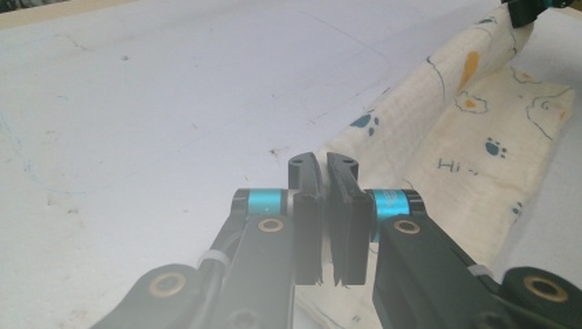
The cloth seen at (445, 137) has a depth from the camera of 22.3 centimeters.
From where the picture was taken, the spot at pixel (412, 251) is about 6.2 centimeters away.
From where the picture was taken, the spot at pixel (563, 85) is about 29.0 centimeters away.
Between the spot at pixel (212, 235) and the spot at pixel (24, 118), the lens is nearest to the spot at pixel (212, 235).
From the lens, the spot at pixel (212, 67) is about 24.9 centimeters away.
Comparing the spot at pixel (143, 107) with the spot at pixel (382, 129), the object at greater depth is the spot at pixel (143, 107).
